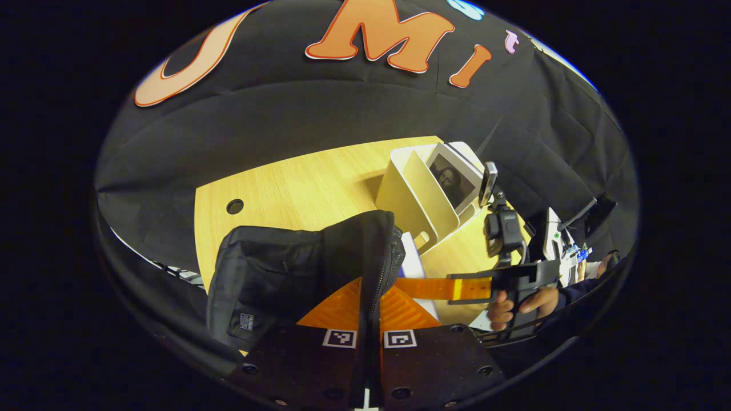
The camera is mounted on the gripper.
Along the camera's viewing axis, the table at (308,183) is 0.561 m out.
Along the camera's viewing axis, the bookshelf at (426,190) is 0.476 m out.
Along the camera's viewing axis, the surface at (500,176) is 1.110 m out.
Along the camera's viewing axis, the surface at (469,208) is 0.463 m out.
Along the camera's viewing axis, the surface at (348,80) is 0.380 m out.
Along the camera's viewing axis, the surface at (361,288) is 0.115 m out.
